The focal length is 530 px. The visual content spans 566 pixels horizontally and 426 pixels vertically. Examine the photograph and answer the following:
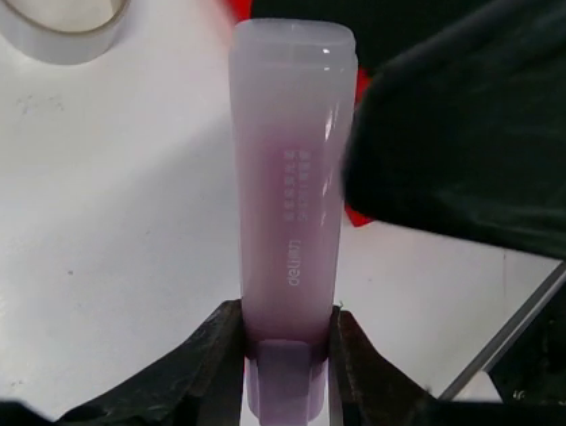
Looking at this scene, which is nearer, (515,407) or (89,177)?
(515,407)

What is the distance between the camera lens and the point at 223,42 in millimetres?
434

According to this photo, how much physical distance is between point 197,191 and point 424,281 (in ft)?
0.761

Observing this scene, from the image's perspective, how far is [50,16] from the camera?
1.233ft

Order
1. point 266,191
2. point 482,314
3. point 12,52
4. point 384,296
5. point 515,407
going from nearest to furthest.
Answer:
point 515,407 < point 266,191 < point 12,52 < point 384,296 < point 482,314

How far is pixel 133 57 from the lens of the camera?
0.399 meters

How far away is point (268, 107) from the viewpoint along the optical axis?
9.8 cm

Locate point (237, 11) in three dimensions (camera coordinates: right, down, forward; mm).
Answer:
(-34, -150, 414)

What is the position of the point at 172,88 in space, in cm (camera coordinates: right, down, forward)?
(-8.2, -9.2, 40.9)

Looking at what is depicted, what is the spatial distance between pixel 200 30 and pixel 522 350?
0.436 m

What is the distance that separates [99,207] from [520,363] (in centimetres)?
43.5

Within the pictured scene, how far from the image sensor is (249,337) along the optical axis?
0.135 metres

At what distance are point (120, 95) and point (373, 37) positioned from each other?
0.313 m

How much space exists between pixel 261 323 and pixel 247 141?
5.0 cm

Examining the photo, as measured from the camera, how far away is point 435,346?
491mm

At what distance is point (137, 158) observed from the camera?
39.0 centimetres

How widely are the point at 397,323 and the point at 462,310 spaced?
0.274 feet

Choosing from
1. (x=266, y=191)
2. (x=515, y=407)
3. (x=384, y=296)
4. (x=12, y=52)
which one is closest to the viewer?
(x=515, y=407)

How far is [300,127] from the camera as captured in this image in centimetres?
10.0

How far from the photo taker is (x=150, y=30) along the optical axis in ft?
1.339

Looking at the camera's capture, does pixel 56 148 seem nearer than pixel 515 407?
No

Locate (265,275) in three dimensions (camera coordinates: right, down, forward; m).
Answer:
(-0.004, 0.014, 0.122)

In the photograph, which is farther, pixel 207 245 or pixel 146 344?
pixel 207 245
